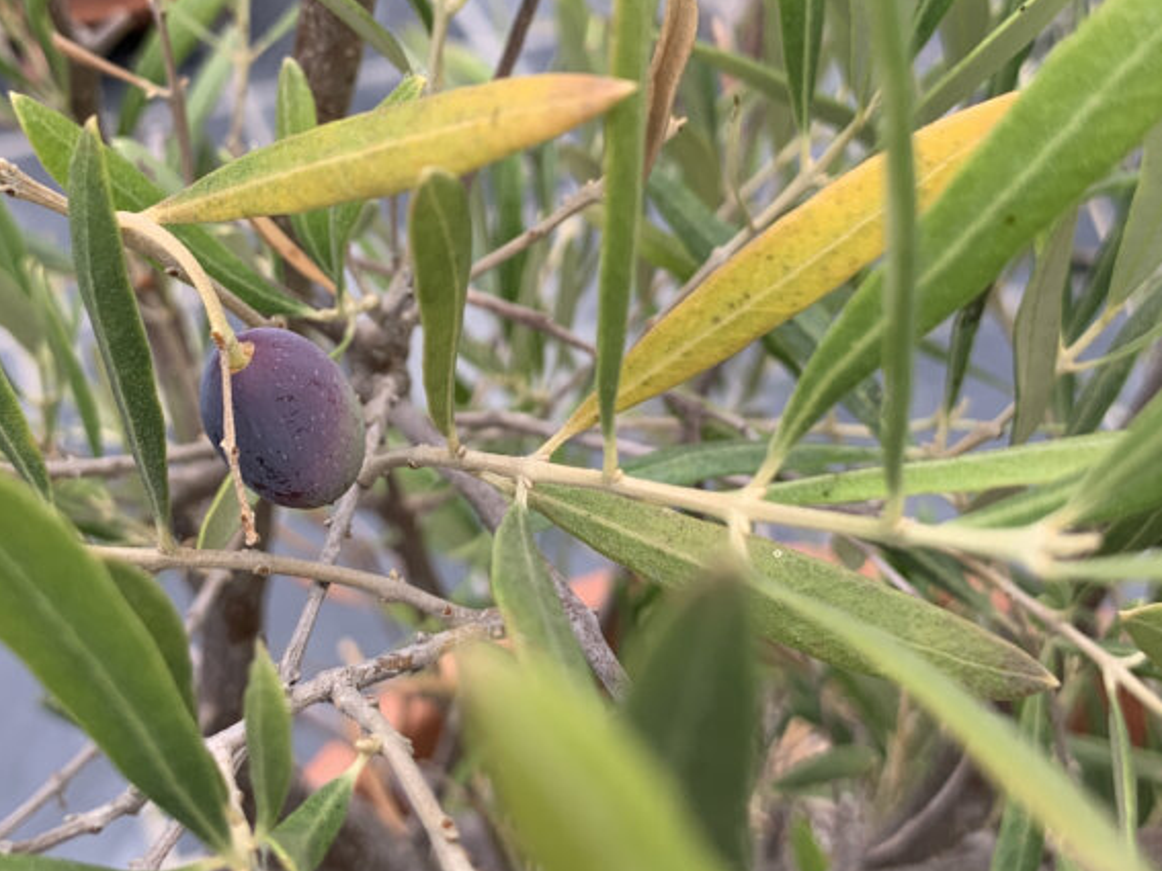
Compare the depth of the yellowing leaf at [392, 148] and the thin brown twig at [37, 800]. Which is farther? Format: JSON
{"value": "thin brown twig"}

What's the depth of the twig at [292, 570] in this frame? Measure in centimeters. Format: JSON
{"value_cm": 18.7}

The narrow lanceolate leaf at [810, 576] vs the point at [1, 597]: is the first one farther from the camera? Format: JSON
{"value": true}

